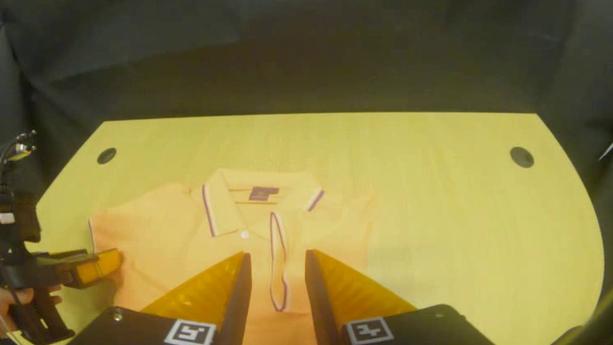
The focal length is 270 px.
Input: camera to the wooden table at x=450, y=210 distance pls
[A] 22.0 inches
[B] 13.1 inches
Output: B
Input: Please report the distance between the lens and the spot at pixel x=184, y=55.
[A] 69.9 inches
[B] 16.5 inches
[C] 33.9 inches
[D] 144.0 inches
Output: B
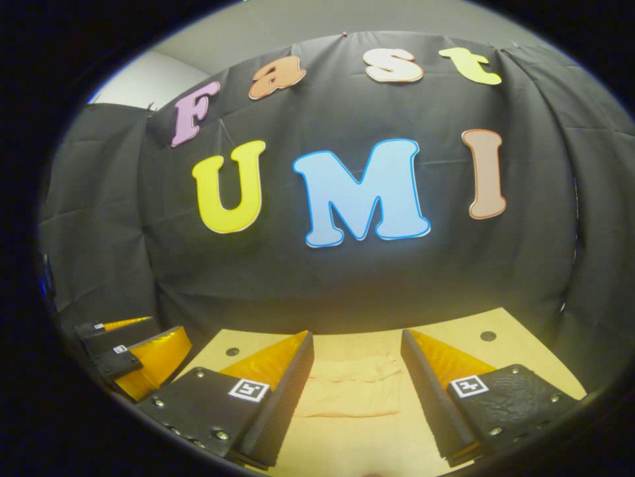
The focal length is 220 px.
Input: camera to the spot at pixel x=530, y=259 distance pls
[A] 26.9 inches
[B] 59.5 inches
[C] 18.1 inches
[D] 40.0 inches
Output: C
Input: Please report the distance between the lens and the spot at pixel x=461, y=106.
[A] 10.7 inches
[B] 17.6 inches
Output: B
